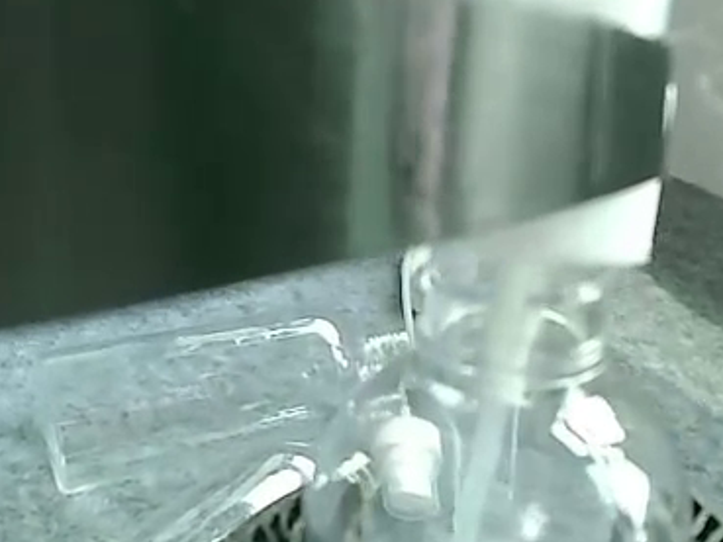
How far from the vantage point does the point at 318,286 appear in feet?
1.18

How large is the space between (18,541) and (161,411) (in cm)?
5.9

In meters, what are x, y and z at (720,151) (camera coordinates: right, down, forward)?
(0.189, -0.064, 0.454)

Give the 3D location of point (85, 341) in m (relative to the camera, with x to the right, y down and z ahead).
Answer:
(-0.094, 0.025, 0.317)

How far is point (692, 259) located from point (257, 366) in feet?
0.72

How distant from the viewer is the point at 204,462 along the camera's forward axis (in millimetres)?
275

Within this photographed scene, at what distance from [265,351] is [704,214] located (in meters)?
0.25

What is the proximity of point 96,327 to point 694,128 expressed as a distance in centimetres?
31.7

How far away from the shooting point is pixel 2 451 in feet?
0.90

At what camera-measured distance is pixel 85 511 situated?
10.11 inches

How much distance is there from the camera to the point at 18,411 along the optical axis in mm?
287

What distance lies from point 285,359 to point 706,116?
0.27m

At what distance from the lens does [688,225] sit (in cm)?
43.3

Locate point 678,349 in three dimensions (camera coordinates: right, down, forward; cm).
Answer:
(12.9, 3.2, 34.8)

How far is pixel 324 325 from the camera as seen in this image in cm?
33.8

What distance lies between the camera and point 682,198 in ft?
1.50

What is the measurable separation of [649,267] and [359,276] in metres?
0.14

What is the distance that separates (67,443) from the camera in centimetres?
27.7
